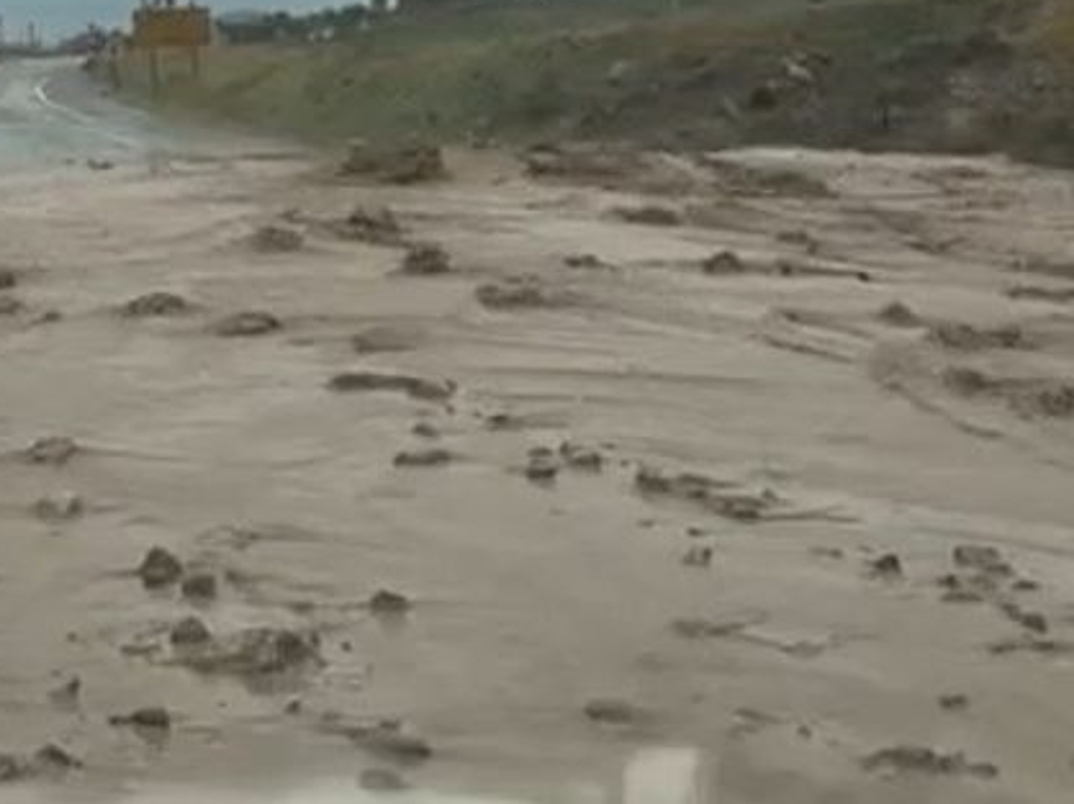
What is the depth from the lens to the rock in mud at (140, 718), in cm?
750.4
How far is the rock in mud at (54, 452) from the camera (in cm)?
1173.4
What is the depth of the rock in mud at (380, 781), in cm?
687.9
